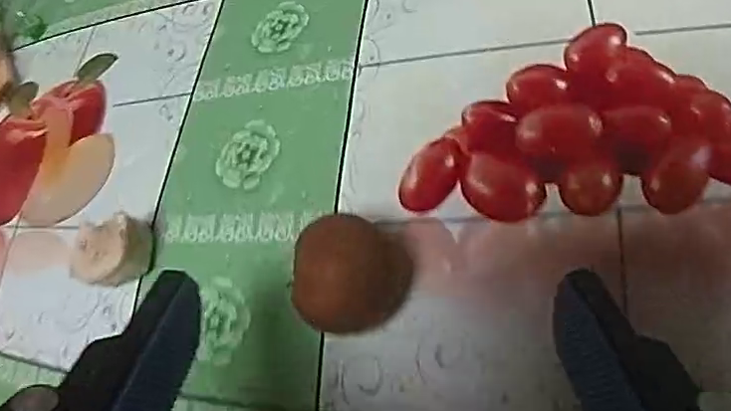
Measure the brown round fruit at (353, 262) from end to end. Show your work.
Real span ≈ 2.6 cm
Opposite edges: (347, 336), (358, 216)
Span in pixels = √((358 - 347)² + (336 - 216)²) = 121 px
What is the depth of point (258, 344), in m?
0.139
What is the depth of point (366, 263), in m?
0.121
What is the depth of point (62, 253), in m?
0.176
